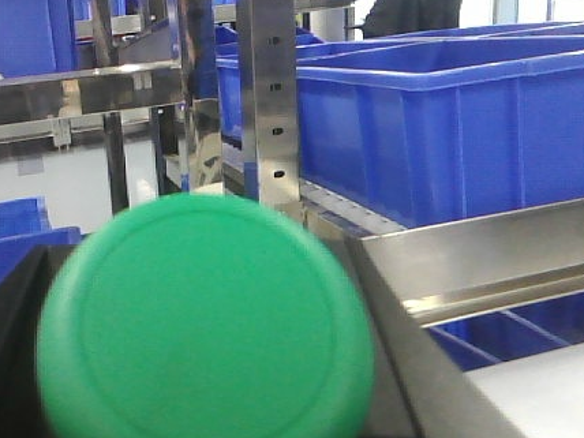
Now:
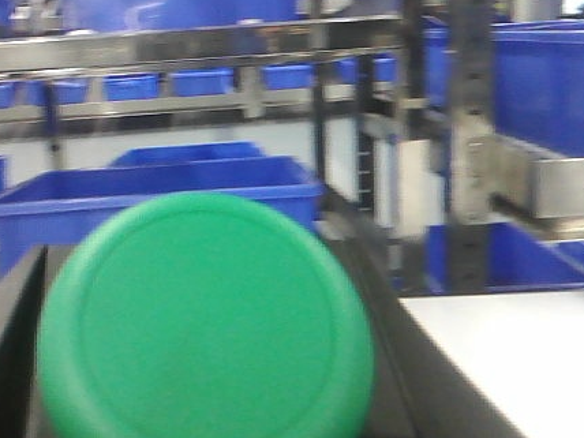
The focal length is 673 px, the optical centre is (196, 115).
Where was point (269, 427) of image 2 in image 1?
moved
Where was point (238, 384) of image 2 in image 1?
moved
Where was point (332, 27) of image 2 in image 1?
[97, 82]
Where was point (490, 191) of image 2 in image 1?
hidden
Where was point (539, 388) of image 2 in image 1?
out of view
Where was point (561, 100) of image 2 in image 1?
[374, 151]
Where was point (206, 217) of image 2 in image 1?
moved
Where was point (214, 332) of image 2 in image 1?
moved
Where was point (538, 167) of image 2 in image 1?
[358, 246]
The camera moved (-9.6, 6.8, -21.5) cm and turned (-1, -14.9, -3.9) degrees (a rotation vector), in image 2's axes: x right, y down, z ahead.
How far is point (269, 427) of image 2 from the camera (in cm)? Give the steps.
Match in image 1: it moved, so can't triangulate
Depth ~ 6.9 cm
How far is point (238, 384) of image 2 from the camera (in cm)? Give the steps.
Match in image 1: it moved, so can't triangulate
Depth ~ 7.2 cm
